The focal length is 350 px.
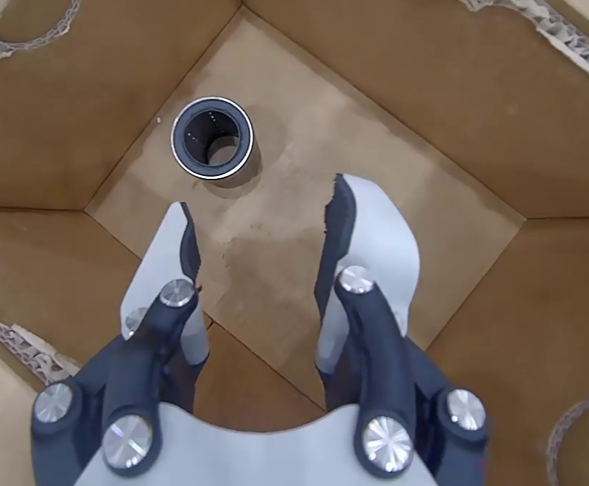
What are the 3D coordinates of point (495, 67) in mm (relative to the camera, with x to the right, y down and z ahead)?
(94, -82, 154)

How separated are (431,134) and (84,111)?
0.238 metres

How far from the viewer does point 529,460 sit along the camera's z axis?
15.7 cm

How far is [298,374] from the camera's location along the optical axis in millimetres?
280

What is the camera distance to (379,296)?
8.2 cm

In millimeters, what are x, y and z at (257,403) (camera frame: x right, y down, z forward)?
(-25, 102, 227)

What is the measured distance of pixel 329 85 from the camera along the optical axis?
263 millimetres

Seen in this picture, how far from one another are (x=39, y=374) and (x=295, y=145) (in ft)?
0.697

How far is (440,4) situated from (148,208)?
0.236 metres

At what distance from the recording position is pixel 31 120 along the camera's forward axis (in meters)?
0.161

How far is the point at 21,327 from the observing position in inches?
5.09

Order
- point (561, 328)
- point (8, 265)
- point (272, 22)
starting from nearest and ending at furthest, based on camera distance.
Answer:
point (8, 265)
point (561, 328)
point (272, 22)

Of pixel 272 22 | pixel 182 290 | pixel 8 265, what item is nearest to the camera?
pixel 182 290

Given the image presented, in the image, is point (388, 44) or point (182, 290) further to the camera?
point (388, 44)

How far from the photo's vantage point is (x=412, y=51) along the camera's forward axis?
182 millimetres

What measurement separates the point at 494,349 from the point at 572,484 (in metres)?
0.087

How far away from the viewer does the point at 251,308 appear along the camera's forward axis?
27.4 cm

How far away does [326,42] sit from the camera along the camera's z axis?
23.0cm

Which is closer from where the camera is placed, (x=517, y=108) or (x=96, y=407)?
(x=96, y=407)

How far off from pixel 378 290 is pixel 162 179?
23.2 centimetres

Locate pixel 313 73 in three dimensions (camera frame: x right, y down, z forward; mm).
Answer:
(13, -135, 262)

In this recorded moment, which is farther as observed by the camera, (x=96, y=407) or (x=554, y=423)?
(x=554, y=423)

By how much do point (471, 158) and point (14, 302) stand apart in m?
0.282
